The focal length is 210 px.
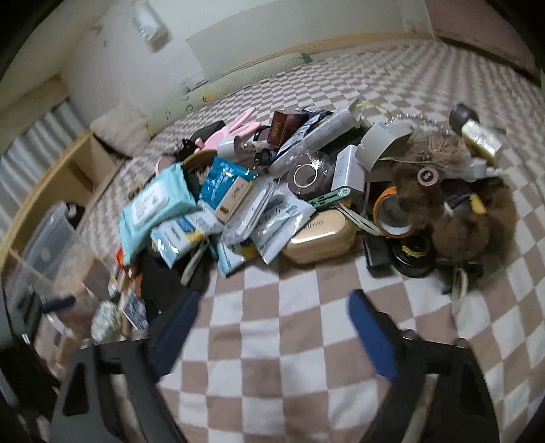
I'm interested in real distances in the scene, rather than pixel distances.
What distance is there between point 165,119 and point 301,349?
46.13 inches

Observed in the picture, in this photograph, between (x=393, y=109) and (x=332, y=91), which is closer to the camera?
(x=393, y=109)

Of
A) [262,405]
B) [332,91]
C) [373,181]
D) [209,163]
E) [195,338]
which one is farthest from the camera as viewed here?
[332,91]

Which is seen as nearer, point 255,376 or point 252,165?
point 255,376

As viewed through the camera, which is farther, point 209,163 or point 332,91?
point 332,91

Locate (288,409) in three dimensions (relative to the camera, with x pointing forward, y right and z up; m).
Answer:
(0.129, 0.011, -0.144)

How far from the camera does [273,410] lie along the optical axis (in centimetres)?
13.1

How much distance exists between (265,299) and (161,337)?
0.14 meters

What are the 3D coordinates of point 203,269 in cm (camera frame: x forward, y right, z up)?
(24.8, -8.8, -4.3)

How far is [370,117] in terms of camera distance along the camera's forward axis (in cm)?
31.9

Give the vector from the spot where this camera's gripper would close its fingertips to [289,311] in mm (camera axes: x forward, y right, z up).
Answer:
(56, 13, -35)

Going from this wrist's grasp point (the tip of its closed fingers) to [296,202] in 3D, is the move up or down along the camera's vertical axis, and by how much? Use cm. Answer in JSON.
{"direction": "up", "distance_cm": 6.8}

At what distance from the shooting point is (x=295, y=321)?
17.7 centimetres

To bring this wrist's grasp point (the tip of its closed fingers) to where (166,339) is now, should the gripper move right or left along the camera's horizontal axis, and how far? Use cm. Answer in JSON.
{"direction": "left", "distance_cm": 4.3}

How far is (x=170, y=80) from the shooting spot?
81.6 cm

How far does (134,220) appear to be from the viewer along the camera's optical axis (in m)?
0.26

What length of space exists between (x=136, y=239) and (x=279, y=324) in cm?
22.5

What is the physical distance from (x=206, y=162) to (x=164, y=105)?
1.02 meters

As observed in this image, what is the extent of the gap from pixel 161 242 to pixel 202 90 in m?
0.98

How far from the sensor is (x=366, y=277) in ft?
0.58

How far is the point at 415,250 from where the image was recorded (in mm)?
156

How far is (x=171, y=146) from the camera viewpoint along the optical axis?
0.69 metres

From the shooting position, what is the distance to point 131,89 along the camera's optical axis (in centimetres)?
78.8

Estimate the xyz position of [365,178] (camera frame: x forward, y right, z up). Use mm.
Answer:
(184, 87, 54)

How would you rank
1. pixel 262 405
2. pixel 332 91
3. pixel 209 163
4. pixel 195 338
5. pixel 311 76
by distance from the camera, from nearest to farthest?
pixel 262 405 → pixel 195 338 → pixel 209 163 → pixel 332 91 → pixel 311 76

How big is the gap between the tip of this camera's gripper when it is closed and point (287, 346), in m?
0.07

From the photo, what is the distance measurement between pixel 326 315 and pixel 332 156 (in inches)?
6.50
